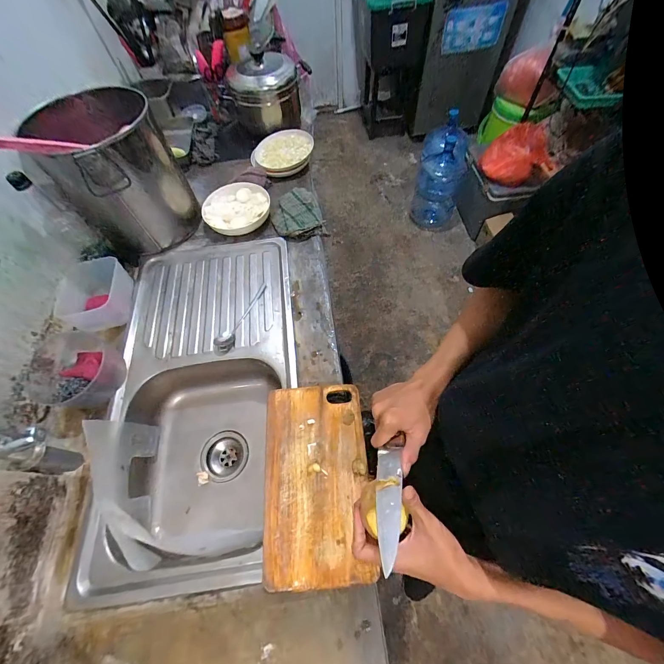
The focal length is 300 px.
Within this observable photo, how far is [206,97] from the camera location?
3.031 feet

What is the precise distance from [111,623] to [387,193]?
6.225ft

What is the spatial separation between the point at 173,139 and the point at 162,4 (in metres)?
0.346

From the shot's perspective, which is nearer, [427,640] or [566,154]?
[427,640]

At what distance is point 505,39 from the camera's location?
5.165 feet

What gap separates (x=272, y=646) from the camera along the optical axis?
1.446 feet

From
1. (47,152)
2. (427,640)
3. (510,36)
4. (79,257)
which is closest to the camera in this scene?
(47,152)

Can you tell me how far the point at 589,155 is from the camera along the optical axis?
4.256 ft

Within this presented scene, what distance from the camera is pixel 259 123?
100.6 cm

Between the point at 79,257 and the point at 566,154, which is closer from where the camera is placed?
the point at 79,257

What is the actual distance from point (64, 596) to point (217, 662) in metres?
0.263

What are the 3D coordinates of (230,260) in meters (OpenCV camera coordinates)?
(-0.268, -0.189, 0.794)

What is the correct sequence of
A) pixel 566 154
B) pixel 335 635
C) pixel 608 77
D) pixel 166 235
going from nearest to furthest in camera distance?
pixel 335 635, pixel 166 235, pixel 608 77, pixel 566 154

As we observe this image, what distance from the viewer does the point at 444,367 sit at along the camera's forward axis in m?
0.435

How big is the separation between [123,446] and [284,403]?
33.3cm

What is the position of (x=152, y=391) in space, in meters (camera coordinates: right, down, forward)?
(-0.418, 0.138, 0.702)

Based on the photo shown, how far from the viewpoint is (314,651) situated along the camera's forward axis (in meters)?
0.436

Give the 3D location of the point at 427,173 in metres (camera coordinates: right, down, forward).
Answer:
(0.502, -0.831, 1.573)

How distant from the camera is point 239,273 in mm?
778

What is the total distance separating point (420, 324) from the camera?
1.457 meters

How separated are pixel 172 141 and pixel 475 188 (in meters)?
1.431

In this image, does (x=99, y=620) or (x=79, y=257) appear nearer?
(x=99, y=620)

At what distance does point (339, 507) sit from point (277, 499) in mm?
105
